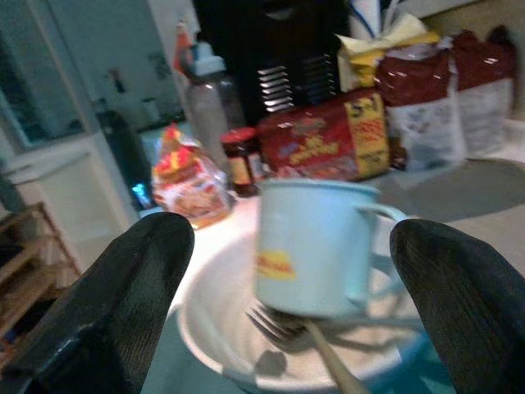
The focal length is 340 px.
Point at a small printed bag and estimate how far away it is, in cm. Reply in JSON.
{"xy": [184, 180], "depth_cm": 47.9}
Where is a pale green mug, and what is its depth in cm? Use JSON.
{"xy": [317, 241], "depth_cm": 19.8}
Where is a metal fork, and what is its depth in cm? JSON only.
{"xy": [299, 345], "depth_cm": 21.8}
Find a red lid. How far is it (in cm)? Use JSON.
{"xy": [239, 135], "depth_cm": 53.5}
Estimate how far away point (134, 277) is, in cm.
6.7
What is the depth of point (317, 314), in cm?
19.1
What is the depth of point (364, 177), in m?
0.493
